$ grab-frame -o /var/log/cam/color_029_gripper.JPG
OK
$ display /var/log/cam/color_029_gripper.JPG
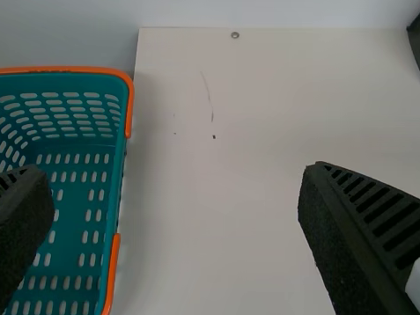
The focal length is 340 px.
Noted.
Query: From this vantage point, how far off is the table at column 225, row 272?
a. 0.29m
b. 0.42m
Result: b.
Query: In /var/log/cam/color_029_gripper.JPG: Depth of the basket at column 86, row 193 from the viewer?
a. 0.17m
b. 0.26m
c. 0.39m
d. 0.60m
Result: d.
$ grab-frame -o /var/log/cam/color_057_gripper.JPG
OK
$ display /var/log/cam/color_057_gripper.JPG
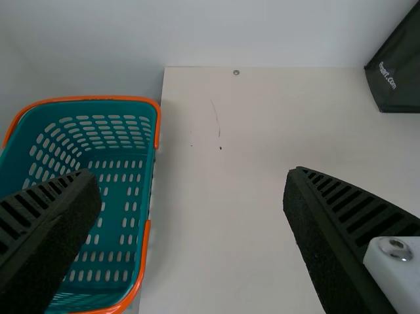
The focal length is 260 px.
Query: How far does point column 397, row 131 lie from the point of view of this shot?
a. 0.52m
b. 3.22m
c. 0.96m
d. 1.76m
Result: a.
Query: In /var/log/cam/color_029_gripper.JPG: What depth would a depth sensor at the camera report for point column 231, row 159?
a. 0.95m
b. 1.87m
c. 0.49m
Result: c.
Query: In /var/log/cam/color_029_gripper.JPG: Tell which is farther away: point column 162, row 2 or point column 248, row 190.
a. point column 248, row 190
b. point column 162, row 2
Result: b.
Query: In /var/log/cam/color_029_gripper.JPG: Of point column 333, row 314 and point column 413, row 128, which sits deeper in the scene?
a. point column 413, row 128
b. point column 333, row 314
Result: a.
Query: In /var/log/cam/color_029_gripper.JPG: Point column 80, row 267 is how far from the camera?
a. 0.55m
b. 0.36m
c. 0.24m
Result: a.
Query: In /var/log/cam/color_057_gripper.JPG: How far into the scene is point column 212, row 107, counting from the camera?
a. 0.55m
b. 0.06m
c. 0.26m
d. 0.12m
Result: a.
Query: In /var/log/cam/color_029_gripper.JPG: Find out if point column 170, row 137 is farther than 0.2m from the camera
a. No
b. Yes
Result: b.
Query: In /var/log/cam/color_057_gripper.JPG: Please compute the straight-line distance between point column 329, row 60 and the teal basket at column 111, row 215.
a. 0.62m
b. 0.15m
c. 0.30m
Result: a.
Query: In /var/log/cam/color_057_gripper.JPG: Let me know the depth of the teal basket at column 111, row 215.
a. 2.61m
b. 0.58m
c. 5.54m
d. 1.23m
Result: b.
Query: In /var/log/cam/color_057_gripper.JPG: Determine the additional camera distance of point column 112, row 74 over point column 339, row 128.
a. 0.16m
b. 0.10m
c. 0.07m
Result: b.
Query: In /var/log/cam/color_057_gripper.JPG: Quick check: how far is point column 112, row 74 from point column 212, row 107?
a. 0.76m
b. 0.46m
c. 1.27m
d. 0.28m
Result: d.
